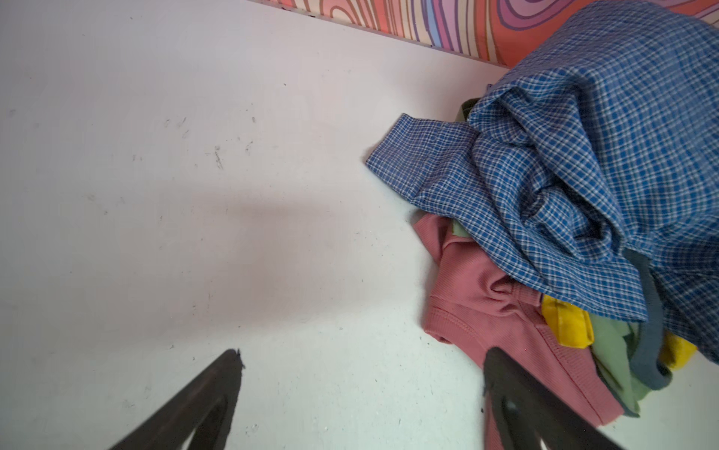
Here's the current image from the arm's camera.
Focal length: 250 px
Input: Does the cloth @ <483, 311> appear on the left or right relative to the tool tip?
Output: For alignment with the cloth @ <483, 311>, the direction of travel is right.
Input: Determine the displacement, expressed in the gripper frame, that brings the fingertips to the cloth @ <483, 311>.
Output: In the gripper frame, the offset from the fingertips to the cloth @ <483, 311> is 0.109 m right, 0.074 m down and 0.100 m forward.
